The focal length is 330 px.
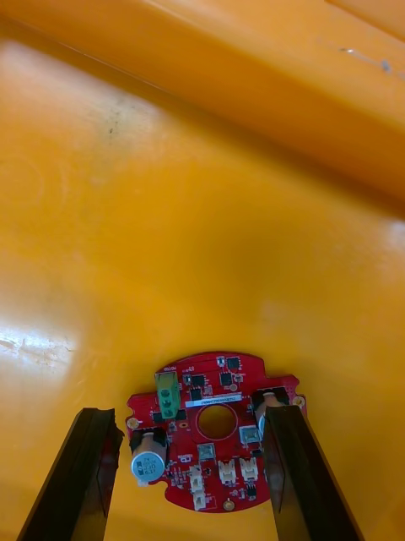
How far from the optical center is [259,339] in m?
0.16

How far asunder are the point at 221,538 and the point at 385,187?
0.22m

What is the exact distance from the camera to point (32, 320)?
0.16 metres

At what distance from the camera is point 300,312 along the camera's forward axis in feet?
0.51

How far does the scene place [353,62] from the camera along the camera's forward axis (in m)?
0.07

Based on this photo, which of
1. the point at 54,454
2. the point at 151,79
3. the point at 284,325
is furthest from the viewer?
the point at 54,454

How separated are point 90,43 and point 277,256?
0.11m

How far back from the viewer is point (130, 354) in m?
0.16

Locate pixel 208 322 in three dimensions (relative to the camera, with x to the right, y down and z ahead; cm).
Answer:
(0.7, 2.8, 15.7)

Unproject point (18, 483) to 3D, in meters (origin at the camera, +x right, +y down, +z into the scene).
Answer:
(-0.100, 0.126, 0.188)

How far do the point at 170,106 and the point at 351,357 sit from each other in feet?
0.47

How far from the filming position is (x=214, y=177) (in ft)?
0.45

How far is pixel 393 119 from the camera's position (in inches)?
2.86

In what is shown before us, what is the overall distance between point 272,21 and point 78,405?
0.18 metres

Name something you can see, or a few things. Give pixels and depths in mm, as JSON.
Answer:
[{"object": "board", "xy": [211, 443], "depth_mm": 170}]

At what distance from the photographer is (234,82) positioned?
86mm

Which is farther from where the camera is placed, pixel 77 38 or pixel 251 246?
pixel 251 246

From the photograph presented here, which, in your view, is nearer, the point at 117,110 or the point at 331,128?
the point at 331,128
